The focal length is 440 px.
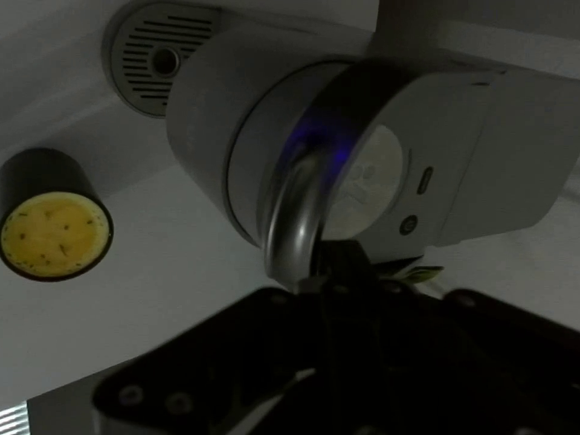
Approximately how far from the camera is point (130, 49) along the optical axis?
1.318 ft

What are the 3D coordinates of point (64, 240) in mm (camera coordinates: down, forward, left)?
(20, 375, 196)

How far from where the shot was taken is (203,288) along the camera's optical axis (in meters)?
0.630

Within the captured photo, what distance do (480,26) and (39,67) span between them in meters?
0.586

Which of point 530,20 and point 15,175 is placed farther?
point 530,20

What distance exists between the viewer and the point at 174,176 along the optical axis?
51.8 centimetres

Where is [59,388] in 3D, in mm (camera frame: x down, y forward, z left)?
(396, 994, 532)

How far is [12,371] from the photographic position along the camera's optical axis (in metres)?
0.523

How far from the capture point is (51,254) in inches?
14.64

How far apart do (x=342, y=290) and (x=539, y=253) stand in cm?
62.8

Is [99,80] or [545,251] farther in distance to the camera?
[545,251]

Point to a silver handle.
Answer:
[294,226]

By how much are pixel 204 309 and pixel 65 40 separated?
1.320 ft

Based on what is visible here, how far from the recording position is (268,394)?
116 mm

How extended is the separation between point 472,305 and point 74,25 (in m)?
0.411

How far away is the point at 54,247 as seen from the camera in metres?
0.372

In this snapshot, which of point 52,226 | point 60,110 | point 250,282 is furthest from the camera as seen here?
point 250,282

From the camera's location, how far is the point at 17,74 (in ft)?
1.254
